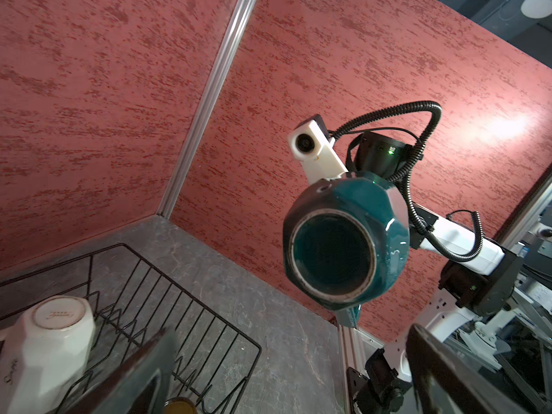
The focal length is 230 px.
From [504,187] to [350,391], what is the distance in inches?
28.20

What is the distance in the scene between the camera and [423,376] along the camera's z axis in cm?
8.0

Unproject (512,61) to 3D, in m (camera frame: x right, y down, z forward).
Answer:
(0.660, -0.380, 0.602)

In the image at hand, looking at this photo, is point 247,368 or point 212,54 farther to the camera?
point 212,54

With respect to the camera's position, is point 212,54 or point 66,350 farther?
point 212,54

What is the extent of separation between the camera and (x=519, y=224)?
653 millimetres

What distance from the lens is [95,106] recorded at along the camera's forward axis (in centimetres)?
45.6

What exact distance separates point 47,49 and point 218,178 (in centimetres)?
51.4

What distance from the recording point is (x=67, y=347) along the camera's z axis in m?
0.29

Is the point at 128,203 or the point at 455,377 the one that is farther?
the point at 128,203

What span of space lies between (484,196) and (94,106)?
1.02 meters

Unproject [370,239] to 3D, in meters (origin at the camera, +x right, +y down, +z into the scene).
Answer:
(0.046, 0.015, 0.109)

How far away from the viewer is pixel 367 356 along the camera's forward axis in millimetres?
724

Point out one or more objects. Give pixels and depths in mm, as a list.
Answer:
- white faceted mug [44, 344]: 273 mm
- dark teal mug [345, 251]: 120 mm

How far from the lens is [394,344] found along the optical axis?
0.48 m

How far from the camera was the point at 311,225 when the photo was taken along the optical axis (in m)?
0.13

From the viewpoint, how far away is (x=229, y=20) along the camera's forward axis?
683mm

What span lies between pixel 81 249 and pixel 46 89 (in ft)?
1.10
